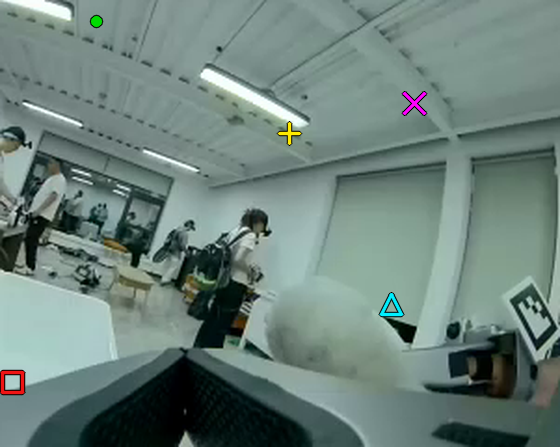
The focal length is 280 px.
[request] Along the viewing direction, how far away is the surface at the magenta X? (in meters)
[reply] 2.63 meters.
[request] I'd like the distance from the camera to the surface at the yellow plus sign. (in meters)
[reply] 3.78 meters.
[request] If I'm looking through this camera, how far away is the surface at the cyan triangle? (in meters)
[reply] 3.02 meters.
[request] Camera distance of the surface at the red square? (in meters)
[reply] 0.85 meters.
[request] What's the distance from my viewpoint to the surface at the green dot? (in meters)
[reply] 1.93 meters.
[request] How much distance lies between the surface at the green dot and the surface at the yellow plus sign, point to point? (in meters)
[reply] 2.69 meters.
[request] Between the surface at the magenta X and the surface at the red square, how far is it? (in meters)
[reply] 3.67 meters.
